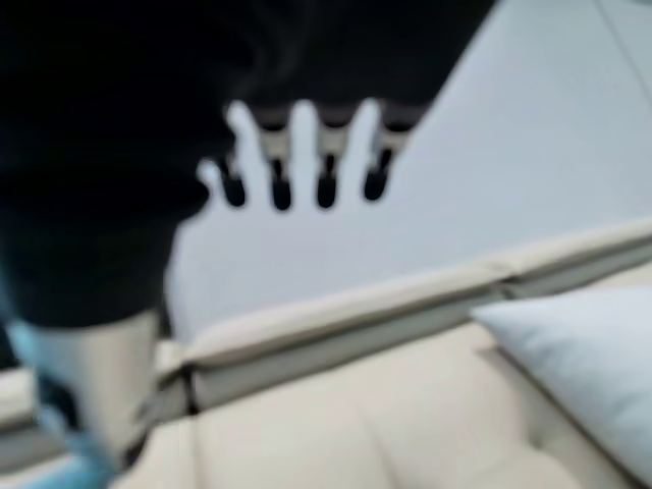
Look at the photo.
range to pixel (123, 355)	12.6 cm
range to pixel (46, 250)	8.7 cm
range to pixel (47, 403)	13.4 cm
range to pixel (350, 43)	6.8 cm
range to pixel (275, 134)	11.0 cm
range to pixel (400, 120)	9.1 cm
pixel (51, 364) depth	11.9 cm
